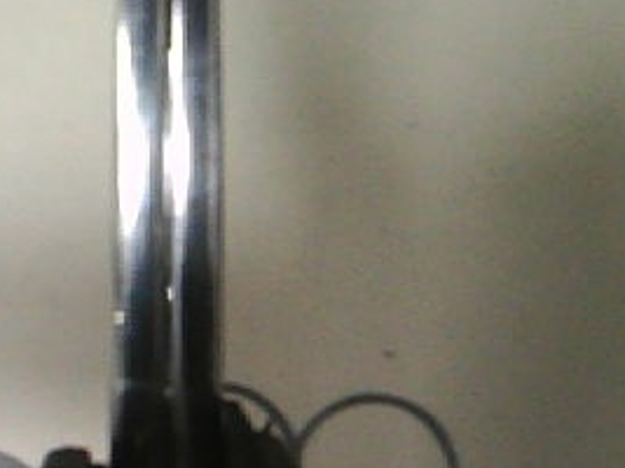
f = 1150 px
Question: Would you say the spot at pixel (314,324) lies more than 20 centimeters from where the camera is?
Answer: no

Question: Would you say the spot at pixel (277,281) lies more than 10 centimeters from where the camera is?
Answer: yes

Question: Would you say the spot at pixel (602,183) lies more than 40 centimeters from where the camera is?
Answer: no

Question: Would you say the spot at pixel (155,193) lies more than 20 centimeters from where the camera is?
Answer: no

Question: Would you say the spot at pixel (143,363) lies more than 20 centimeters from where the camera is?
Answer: no

